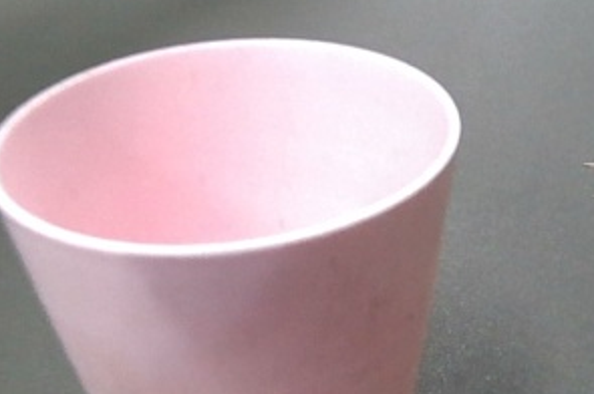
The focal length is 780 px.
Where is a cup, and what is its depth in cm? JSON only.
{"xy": [220, 208], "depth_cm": 16.7}
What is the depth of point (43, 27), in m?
0.415
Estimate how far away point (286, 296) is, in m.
0.105
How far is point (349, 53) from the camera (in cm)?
15.4
